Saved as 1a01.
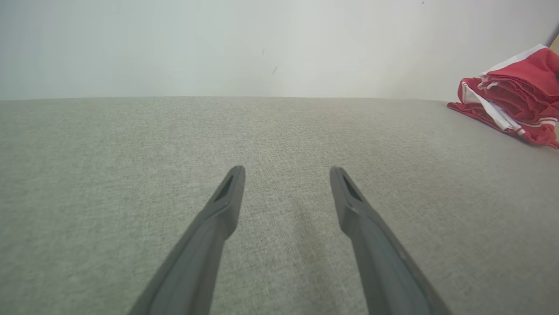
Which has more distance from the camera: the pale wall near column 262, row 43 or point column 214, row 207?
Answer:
Looks like the pale wall near column 262, row 43.
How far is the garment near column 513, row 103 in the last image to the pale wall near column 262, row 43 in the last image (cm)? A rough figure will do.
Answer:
~47 cm
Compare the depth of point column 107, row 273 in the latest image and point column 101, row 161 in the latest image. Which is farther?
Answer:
Point column 101, row 161 in the latest image lies farther out.
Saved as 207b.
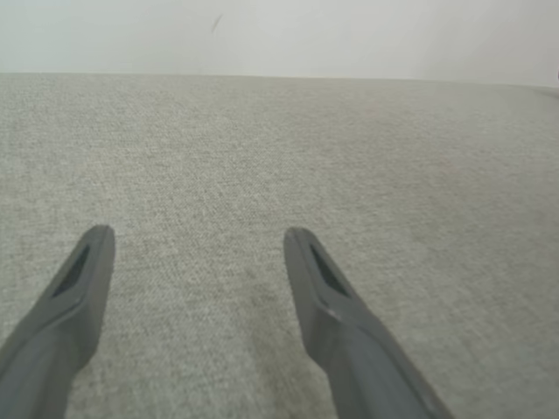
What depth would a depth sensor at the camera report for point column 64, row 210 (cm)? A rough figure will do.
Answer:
That's 12 cm.
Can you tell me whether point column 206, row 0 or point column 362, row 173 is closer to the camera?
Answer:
Point column 362, row 173 sits closer.
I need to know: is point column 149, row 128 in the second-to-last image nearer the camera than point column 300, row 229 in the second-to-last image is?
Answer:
No
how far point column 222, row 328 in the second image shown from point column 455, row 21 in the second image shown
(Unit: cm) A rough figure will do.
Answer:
Approximately 65 cm.
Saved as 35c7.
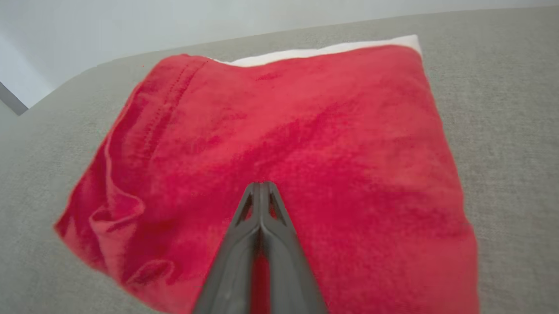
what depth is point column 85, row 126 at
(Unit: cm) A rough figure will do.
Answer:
Maybe 25 cm.
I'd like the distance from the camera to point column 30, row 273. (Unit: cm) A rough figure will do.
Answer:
It's roughly 15 cm from the lens.
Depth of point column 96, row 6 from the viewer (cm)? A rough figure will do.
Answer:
60 cm, roughly.
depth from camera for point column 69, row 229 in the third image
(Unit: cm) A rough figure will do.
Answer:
It's roughly 11 cm from the lens.
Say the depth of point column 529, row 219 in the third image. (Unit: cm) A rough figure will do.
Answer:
11 cm from the camera.
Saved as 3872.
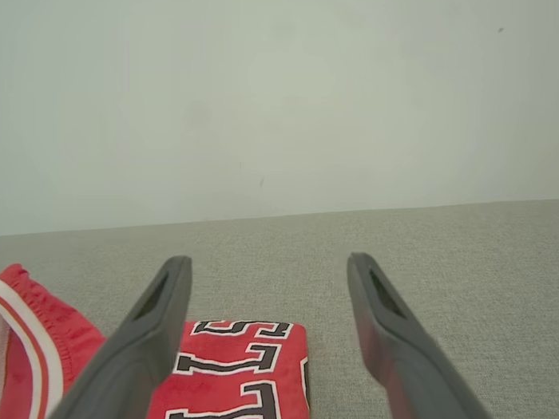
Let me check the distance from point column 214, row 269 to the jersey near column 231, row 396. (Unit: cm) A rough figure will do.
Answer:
It comes to 18 cm.
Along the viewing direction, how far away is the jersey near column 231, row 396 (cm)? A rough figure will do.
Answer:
Close to 22 cm.
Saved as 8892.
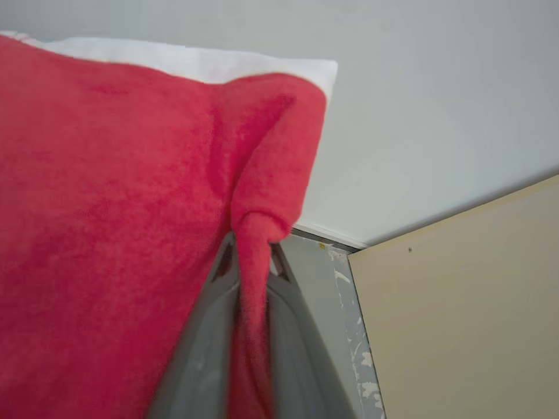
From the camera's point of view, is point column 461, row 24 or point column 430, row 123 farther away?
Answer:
Probably point column 430, row 123.
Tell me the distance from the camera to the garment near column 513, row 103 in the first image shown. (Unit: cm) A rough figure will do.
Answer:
I'd estimate 34 cm.
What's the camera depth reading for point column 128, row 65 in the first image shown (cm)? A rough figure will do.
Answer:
I'd estimate 36 cm.
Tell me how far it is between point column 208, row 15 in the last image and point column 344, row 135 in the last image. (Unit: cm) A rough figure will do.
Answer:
Just about 32 cm.
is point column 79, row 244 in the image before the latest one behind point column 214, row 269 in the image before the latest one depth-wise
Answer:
Yes
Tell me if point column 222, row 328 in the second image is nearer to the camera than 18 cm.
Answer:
Yes
